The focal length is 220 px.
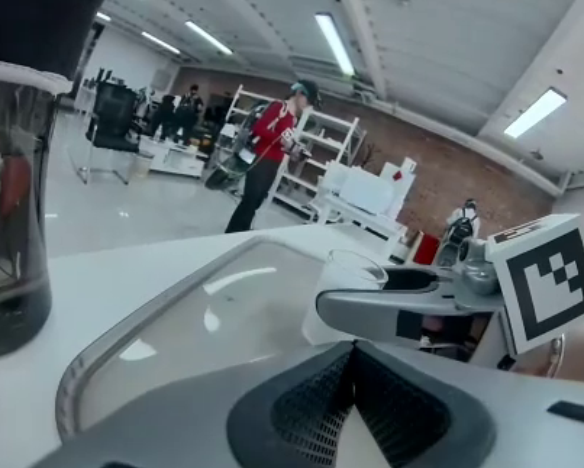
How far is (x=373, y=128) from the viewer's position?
3753 mm

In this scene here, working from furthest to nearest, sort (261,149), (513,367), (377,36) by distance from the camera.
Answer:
(377,36)
(261,149)
(513,367)

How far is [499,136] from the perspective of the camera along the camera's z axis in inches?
94.84

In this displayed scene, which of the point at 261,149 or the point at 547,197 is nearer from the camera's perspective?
the point at 261,149

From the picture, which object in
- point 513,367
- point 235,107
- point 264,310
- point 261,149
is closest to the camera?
point 513,367

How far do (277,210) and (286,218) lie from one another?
12.63 inches

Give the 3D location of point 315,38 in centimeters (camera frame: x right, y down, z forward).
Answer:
(18.3, -322.3, 291.8)

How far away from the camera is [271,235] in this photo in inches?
16.73

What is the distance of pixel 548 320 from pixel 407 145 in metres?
4.274

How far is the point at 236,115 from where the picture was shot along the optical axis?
496.6 cm

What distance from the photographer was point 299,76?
13.580ft

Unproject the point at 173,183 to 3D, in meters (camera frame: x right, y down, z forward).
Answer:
(-1.711, -0.699, 3.078)

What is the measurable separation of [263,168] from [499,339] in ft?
5.822

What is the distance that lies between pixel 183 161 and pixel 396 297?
12.735 ft

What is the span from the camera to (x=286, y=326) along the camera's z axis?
0.695 feet

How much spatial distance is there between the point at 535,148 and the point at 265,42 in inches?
210.44

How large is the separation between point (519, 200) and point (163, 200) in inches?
212.37

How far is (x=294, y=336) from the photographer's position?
202 mm

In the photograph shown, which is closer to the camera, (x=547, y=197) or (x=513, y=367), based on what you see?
(x=513, y=367)

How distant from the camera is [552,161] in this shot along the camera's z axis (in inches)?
72.12

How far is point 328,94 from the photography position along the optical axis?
4.156m

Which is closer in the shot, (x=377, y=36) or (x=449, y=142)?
(x=377, y=36)

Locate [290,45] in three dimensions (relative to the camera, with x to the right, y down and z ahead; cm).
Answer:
(-23.9, -360.4, 352.5)
